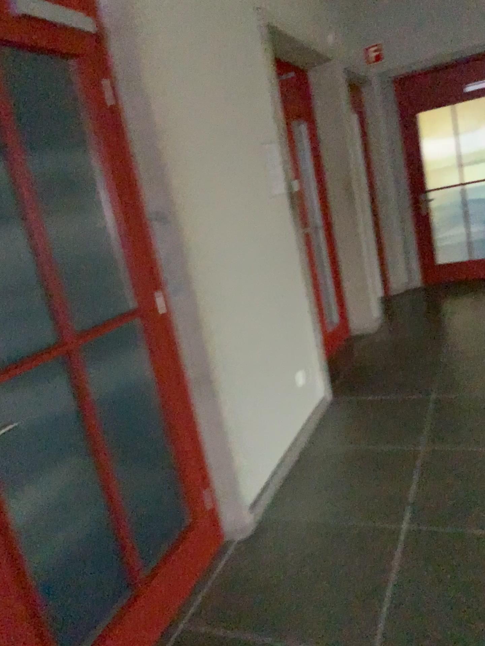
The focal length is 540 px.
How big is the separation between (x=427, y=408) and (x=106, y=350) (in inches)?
84.1

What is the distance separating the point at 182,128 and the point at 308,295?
161 cm

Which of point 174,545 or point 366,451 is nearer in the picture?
point 174,545

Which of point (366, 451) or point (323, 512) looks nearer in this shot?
point (323, 512)

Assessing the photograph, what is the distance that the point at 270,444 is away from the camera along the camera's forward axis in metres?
2.82

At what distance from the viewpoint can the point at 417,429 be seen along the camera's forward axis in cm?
302

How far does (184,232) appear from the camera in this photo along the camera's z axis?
2.24 m

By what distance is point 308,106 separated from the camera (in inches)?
183

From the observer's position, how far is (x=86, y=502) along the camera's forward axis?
1.70m

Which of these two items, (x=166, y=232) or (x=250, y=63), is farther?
(x=250, y=63)

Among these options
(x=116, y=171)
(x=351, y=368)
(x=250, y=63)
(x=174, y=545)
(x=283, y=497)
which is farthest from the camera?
(x=351, y=368)

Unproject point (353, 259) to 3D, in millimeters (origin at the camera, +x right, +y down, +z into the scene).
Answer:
(1024, -511, 4938)

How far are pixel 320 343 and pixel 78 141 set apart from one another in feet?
8.42

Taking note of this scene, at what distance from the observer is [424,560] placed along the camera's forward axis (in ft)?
6.59

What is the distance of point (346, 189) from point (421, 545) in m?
3.45

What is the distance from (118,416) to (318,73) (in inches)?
147

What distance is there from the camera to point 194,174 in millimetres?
2377

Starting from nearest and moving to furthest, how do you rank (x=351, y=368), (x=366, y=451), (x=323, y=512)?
(x=323, y=512) → (x=366, y=451) → (x=351, y=368)

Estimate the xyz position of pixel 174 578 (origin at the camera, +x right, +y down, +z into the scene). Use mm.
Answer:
(-256, 1003, 2072)

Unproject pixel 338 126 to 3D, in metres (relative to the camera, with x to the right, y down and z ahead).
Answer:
(0.85, -1.66, 4.74)

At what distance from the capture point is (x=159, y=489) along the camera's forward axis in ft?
7.46

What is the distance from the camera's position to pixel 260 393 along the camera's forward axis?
2775mm

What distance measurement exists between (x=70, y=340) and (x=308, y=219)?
3.32 meters
